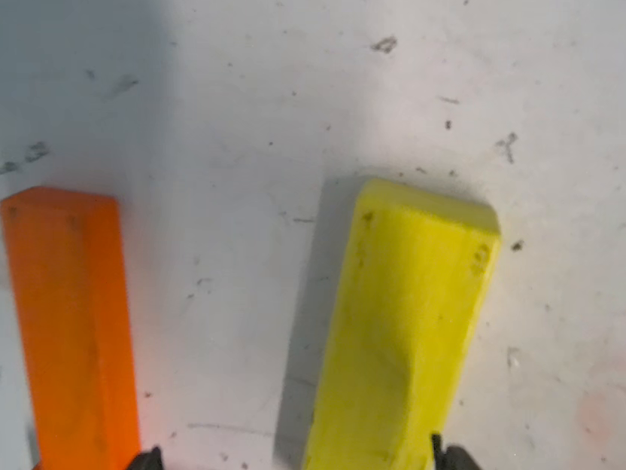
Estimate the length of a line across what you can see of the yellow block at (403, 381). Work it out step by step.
Actual size ≈ 2.8 cm
Edges: (324, 361), (453, 394)
Size in the image = √((453 − 324)² + (394 − 361)²) = 133 px
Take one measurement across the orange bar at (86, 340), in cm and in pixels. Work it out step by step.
Actual size ≈ 3.2 cm
Edges: (22, 348), (130, 336)
Size in the image = √((130 − 22)² + (348 − 336)²) = 109 px
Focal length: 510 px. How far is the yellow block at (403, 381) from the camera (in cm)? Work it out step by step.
Depth = focal length × actual size ÷ size in the image = 510 × 2.8 ÷ 133 = 10.7 cm
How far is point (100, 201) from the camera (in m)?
0.134
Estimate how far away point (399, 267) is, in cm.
10.2
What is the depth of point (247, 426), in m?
0.146
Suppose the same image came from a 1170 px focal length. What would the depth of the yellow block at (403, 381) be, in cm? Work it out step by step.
Depth = focal length × actual size ÷ size in the image = 1170 × 2.8 ÷ 133 = 24.6 cm
